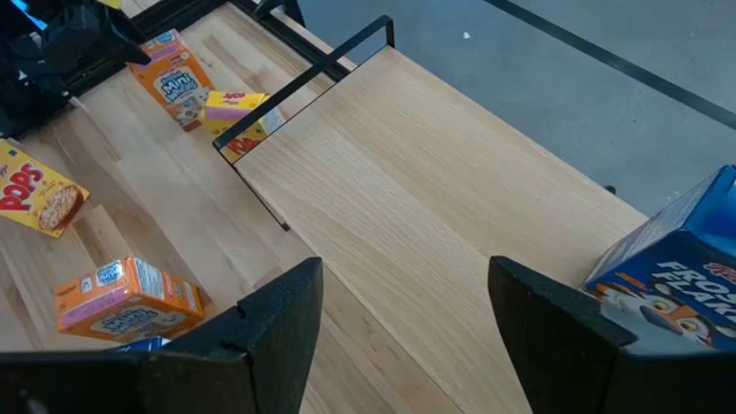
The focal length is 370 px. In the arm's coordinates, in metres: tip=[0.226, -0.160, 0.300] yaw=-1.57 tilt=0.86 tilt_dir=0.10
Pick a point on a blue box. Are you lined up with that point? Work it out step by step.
Blue box: pixel (679, 270)
Spot straight below the gripper: (419, 349)
Gap right in the picture ≈ 0.120 m
Gap up in the picture ≈ 0.018 m
Picture right, in the arm's axes = (cos(yaw), sin(yaw)) = (cos(-1.57), sin(-1.57)) = (0.001, -1.000)
Picture up, in the arm's axes = (-sin(yaw), cos(yaw)) = (1.000, 0.001)
Move = gap right · picture right + gap up · picture up = 0.120 · (0.001, -1.000) + 0.018 · (1.000, 0.001) = (0.018, -0.120) m
Target = tip + move = (0.226, -0.160) + (0.018, -0.120) = (0.244, -0.280) m
Length of the move = √(0.018² + (-0.120)²) = 0.121 m
Lined up (within 0.02 m)? 0.121 ≥ 0.02, so no
